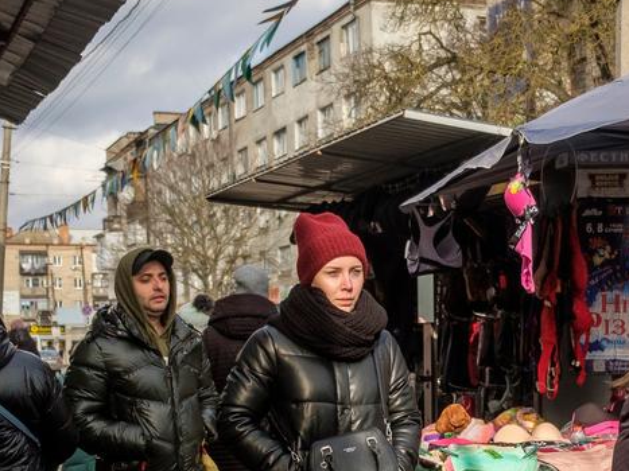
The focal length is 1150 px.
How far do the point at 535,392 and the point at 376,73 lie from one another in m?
17.6

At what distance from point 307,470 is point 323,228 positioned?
0.79 m

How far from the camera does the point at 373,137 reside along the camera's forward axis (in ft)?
25.3

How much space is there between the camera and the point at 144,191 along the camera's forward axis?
146ft

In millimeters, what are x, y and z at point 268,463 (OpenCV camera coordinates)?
(-137, 686, 3440)

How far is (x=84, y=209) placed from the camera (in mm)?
24389

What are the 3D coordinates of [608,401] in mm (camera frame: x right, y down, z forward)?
(1802, 1018, 6854)

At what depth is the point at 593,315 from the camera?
685cm

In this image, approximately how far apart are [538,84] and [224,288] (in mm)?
20110

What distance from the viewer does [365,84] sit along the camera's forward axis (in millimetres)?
24277

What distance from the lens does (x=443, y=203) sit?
22.9 feet

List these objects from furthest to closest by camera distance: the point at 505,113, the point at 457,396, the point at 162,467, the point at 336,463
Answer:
the point at 505,113 > the point at 457,396 > the point at 162,467 > the point at 336,463

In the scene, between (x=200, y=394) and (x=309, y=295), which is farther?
(x=200, y=394)

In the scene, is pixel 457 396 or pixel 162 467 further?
pixel 457 396

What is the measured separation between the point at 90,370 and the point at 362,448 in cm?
166

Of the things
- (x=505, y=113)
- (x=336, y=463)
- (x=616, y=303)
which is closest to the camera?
(x=336, y=463)

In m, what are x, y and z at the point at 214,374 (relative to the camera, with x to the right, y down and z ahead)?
(-0.56, 0.79, 6.56)

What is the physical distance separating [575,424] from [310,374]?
117 inches

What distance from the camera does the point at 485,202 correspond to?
7500 millimetres

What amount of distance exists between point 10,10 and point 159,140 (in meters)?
10.8

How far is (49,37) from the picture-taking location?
251 inches

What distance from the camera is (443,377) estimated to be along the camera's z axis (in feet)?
26.4

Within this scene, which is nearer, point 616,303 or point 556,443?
point 556,443
